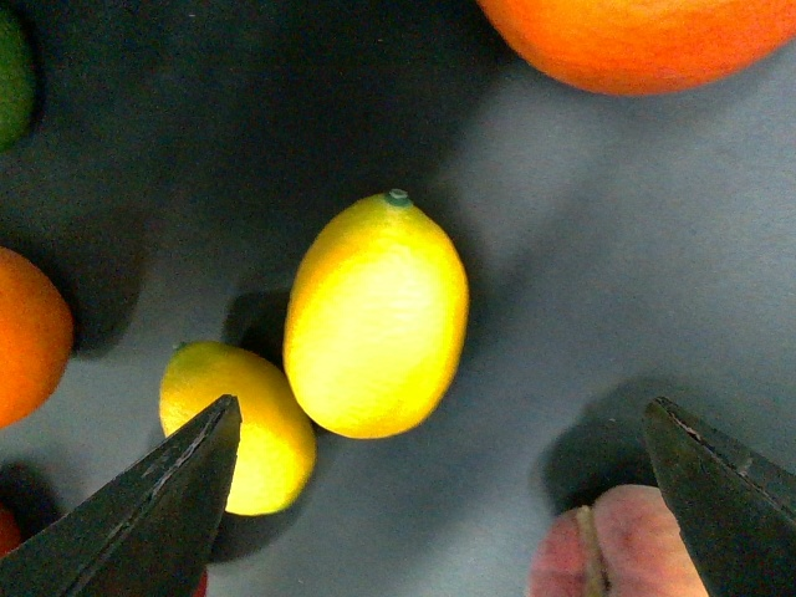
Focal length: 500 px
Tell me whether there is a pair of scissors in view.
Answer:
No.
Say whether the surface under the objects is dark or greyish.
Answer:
Yes, it is.
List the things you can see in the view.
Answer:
Yellow, orange, pinkish, red and green fruit-like items, and two dark gripper fingers.
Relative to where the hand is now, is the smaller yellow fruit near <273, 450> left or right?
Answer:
Left.
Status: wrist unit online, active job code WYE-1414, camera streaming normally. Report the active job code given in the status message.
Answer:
The active job code is WYE-1414.
